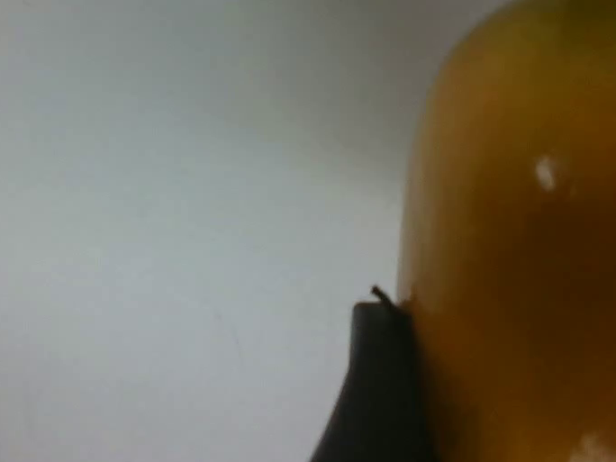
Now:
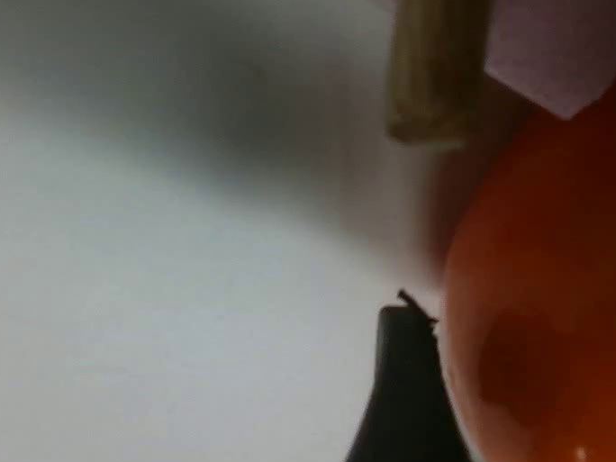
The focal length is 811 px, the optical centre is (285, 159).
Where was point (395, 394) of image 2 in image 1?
on the gripper
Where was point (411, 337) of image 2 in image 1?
on the gripper
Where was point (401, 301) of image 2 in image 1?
on the gripper
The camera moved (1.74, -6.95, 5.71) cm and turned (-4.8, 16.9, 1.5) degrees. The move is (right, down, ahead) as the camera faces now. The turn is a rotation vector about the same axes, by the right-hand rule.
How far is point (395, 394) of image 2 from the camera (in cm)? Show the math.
Match in image 1: it moves with the camera, so can't triangulate
Depth by eye: about 8.9 cm
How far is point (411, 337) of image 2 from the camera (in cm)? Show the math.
Match in image 1: it moves with the camera, so can't triangulate
Depth by eye: about 10.1 cm
